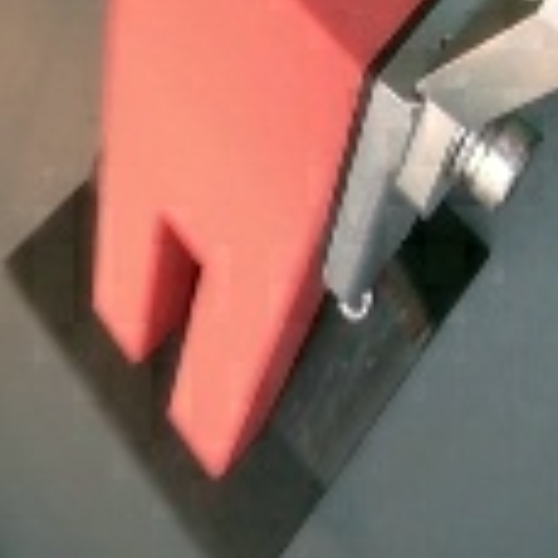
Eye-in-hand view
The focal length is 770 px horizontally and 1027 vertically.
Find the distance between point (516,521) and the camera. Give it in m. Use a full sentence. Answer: The z-distance from the camera to point (516,521) is 0.247 m.
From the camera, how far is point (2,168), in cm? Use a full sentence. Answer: Relative to the camera, point (2,168) sits at a depth of 30.6 cm.
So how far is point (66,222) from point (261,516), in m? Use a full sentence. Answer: The Euclidean distance from point (66,222) to point (261,516) measures 0.104 m.
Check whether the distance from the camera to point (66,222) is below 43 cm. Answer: Yes
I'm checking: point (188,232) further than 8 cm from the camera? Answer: Yes
